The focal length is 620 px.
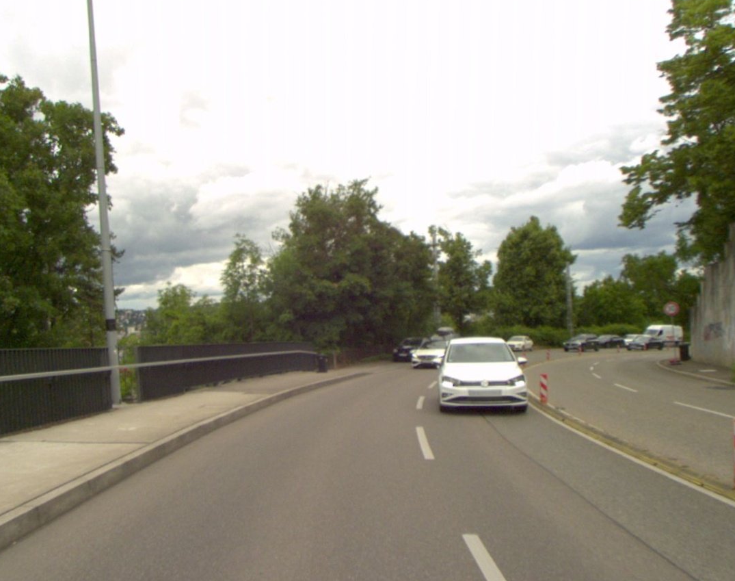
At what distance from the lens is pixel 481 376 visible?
13869 millimetres

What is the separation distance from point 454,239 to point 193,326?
108 ft

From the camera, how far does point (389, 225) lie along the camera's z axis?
3779 cm

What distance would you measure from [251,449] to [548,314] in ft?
207

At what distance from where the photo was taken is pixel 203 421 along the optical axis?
442 inches

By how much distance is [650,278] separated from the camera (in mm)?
37976

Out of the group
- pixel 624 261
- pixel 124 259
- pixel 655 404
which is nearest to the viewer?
pixel 655 404

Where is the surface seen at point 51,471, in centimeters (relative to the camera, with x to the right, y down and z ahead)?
(-380, 216, 697)

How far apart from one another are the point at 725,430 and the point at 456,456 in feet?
19.3

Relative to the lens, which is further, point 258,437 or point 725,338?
point 725,338

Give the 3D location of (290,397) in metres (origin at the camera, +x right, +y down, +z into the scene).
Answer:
(-2.19, 2.96, 16.78)

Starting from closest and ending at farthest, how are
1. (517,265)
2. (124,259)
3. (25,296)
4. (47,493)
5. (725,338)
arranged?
(47,493) → (25,296) → (124,259) → (725,338) → (517,265)

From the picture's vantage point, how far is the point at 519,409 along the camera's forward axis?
14.1m

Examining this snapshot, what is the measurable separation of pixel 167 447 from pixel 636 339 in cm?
7228

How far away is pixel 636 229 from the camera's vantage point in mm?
26752

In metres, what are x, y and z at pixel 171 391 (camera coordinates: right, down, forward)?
(-5.04, 2.56, 15.20)

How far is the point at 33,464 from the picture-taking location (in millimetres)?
7331

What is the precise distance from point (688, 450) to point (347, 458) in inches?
199

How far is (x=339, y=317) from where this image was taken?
33.9m

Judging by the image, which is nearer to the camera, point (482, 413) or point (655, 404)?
point (482, 413)

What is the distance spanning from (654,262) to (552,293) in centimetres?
3113

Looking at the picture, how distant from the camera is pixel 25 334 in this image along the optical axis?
15541 millimetres

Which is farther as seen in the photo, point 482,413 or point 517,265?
point 517,265
